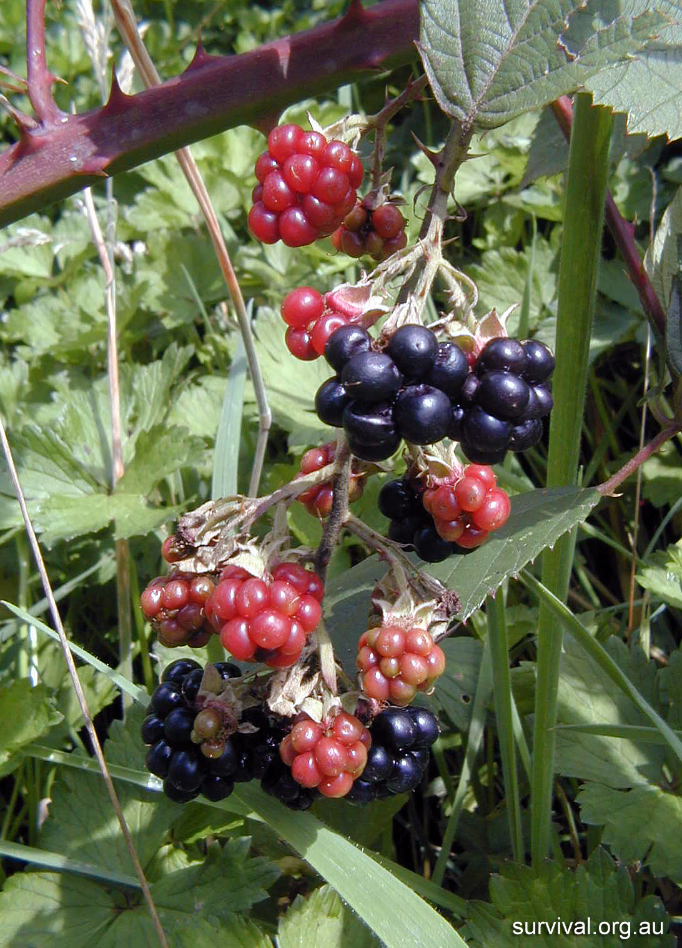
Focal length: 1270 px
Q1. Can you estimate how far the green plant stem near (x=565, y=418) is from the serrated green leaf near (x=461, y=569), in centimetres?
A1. 3.0 cm

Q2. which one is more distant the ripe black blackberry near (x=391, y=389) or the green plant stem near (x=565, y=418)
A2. the green plant stem

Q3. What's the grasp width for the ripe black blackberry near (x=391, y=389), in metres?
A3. 0.019 m

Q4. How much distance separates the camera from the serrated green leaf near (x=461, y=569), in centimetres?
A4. 19.9 cm

